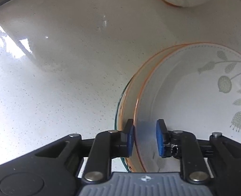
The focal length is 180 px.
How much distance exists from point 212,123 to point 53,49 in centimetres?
22.3

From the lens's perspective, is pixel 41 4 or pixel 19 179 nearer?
pixel 19 179

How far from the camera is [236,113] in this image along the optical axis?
0.18m

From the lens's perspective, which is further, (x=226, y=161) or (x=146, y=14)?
(x=146, y=14)

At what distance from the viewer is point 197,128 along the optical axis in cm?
19.0

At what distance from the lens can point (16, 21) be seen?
0.750 ft

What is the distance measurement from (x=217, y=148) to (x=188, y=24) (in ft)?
0.73

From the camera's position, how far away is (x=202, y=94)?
18.5 cm

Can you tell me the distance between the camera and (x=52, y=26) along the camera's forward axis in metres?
0.23

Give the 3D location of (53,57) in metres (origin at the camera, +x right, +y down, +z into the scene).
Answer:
(-0.090, -0.052, 0.223)

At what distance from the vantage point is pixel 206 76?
0.18m

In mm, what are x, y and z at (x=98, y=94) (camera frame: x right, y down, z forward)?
(-27, -4, 219)

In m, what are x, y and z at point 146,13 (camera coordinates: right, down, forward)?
(0.036, -0.126, 0.242)

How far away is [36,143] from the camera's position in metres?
0.20

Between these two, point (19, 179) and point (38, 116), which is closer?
point (19, 179)

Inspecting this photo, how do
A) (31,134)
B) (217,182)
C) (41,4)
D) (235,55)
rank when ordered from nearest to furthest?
(217,182), (235,55), (31,134), (41,4)

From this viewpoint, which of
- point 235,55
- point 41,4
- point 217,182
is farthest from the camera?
point 41,4

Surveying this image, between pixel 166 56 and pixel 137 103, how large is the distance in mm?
52

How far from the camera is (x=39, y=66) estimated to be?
8.64 inches

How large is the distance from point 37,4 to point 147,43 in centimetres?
18.9

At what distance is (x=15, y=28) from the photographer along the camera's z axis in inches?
8.93

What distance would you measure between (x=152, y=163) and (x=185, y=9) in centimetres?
23.8

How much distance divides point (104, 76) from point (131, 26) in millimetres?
81
